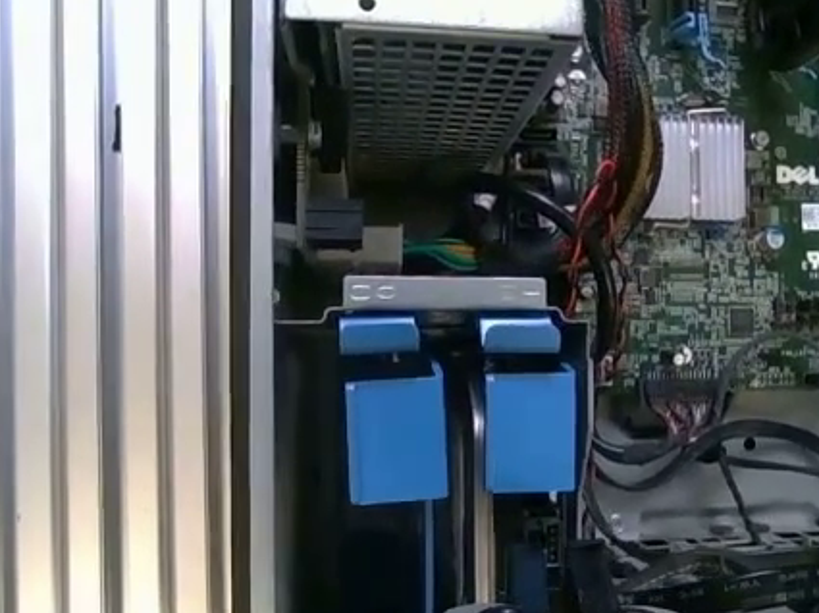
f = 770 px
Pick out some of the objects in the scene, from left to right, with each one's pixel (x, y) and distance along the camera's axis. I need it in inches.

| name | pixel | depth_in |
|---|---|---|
| blue plastic latch | [396, 423] | 6.4 |
| multicolored wire bundle | [455, 255] | 9.4 |
| blue plastic latch | [530, 415] | 6.5 |
| black cable | [538, 203] | 9.3 |
| black cable | [638, 452] | 12.1 |

